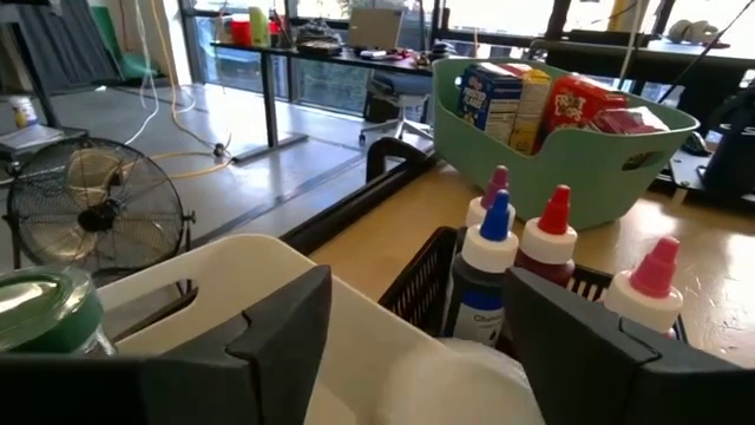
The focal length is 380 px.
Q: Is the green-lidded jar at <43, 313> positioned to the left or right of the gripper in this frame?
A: Left.
